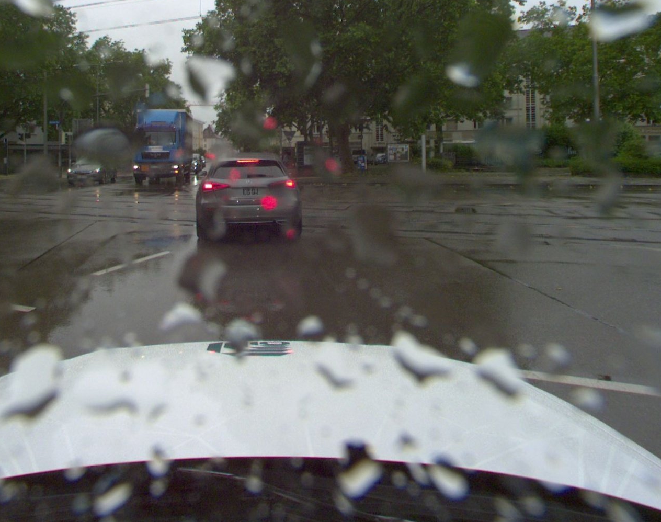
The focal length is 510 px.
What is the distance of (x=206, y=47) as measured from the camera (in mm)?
28951

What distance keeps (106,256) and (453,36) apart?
25.1 metres

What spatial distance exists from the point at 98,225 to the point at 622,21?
58.3 meters

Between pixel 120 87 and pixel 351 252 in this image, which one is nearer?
pixel 351 252

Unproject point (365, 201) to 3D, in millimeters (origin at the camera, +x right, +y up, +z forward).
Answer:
(914, 1709, 15040)

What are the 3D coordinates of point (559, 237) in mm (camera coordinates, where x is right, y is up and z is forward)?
(3559, 452, 9002)

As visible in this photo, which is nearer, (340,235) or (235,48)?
(340,235)

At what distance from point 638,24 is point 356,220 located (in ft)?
163

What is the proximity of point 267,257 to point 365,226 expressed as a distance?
8.74 ft

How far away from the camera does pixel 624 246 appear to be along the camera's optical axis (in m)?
8.08

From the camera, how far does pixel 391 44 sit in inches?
1189

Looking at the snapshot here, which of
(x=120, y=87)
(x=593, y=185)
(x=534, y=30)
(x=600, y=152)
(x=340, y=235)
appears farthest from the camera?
(x=120, y=87)

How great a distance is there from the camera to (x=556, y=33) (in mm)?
56911

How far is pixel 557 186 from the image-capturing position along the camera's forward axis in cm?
2429

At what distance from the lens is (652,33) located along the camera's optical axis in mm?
52739

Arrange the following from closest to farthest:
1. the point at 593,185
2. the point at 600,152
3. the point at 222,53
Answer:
1. the point at 593,185
2. the point at 222,53
3. the point at 600,152

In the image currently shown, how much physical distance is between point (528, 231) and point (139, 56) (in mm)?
71775

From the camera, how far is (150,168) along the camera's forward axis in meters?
23.2

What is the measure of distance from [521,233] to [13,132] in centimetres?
6911

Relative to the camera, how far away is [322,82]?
37914mm

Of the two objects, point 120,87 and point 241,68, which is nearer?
point 241,68

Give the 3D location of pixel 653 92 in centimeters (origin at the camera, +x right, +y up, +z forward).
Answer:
(3171, 1685, 5465)

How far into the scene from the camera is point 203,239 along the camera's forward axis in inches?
307
